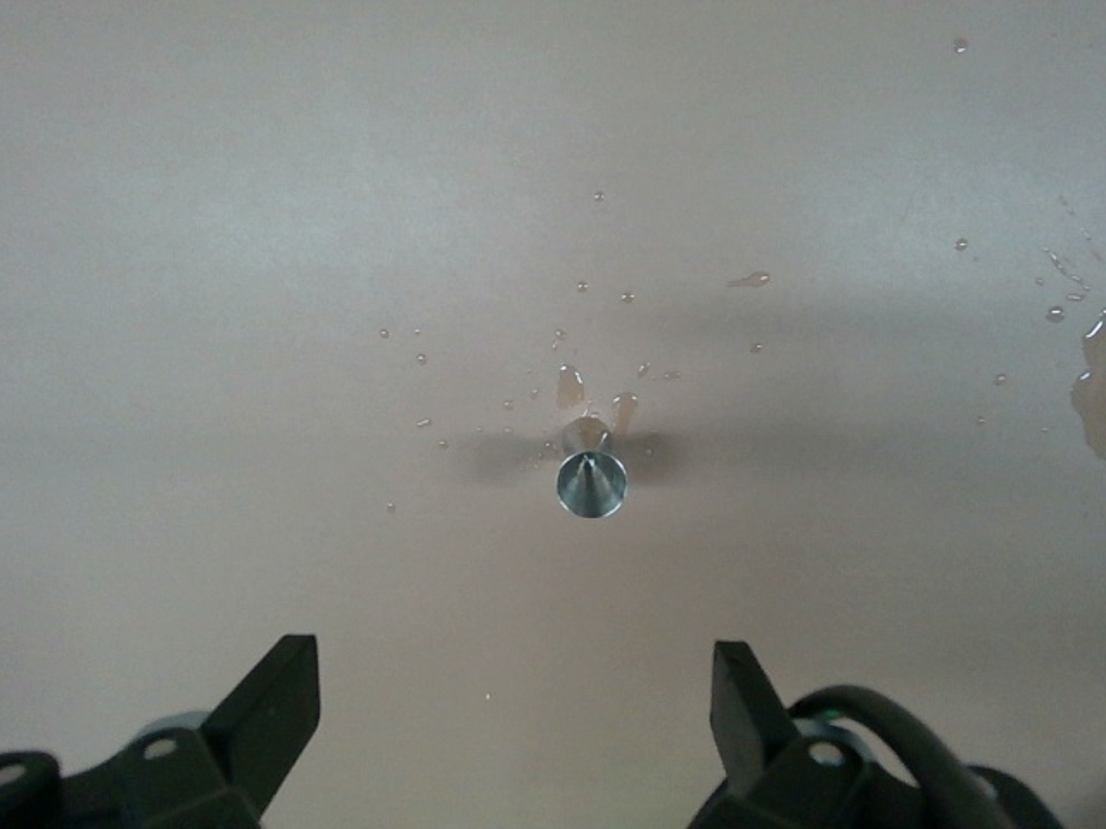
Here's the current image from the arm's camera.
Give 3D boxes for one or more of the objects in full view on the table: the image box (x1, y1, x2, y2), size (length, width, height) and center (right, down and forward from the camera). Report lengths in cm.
- small metal cup: [556, 416, 627, 518], [4.4, 4.2, 11.3], [2.7, 3.7, 50.4] cm

